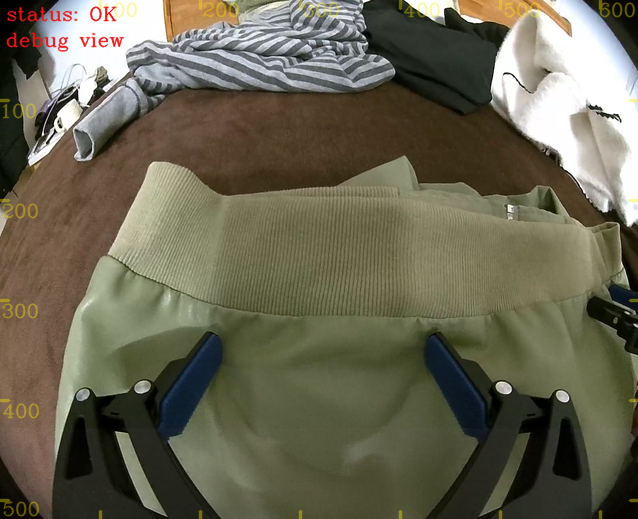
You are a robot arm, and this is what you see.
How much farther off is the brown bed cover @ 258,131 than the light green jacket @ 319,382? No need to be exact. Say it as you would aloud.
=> ninety-two millimetres
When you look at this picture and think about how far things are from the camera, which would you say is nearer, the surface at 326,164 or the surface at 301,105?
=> the surface at 326,164
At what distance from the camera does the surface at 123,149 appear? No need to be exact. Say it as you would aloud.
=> one hundred seventy-six millimetres
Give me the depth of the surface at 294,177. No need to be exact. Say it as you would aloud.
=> one hundred sixty-six millimetres
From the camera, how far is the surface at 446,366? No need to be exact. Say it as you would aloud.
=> eighty-four millimetres
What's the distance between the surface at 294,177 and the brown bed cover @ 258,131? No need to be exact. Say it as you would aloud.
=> sixty-seven millimetres
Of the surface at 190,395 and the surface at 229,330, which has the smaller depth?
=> the surface at 190,395
